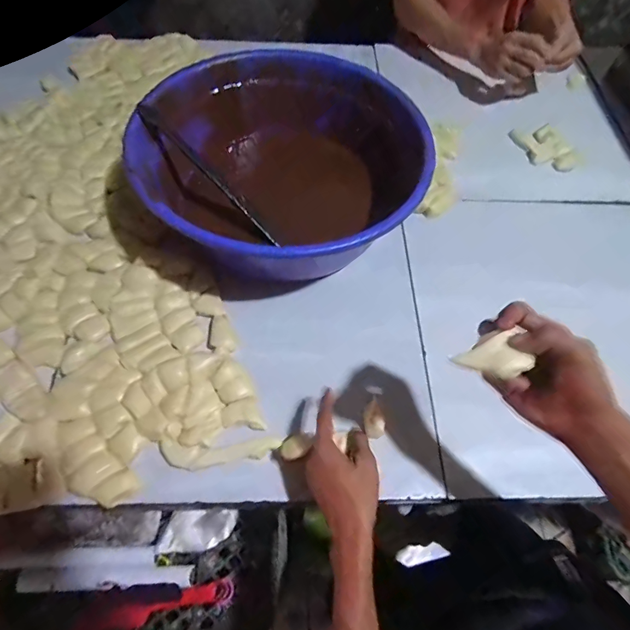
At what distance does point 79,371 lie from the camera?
50.5 cm

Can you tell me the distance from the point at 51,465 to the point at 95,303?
0.217m

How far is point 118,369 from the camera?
1.661 feet

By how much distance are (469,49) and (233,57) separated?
535mm

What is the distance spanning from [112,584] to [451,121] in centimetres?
126.0

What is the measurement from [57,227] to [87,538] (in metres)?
0.453

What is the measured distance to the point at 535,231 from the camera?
68.4 cm

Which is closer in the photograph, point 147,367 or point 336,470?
point 336,470

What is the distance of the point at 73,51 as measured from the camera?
2.849 ft

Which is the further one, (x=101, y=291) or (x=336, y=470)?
(x=101, y=291)

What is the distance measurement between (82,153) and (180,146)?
0.219 meters

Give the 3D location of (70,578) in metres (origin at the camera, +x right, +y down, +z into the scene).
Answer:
(-0.322, 0.347, 0.520)

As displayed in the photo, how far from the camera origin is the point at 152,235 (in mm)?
615

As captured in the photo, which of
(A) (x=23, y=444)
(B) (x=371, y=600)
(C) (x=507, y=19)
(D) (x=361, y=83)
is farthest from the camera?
(C) (x=507, y=19)

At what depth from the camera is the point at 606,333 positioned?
2.161 feet

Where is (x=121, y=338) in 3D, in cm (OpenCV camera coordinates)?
(-26.1, 3.2, 53.3)

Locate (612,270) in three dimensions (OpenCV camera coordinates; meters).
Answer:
(0.488, -0.073, 0.651)

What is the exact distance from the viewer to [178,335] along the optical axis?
0.543m

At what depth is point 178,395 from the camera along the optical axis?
1.622 feet

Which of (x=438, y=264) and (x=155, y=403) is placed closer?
(x=155, y=403)

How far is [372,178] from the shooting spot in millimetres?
716

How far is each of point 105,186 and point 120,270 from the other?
0.183 meters

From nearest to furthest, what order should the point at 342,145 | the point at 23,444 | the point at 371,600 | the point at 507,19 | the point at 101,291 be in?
the point at 371,600 < the point at 23,444 < the point at 101,291 < the point at 342,145 < the point at 507,19
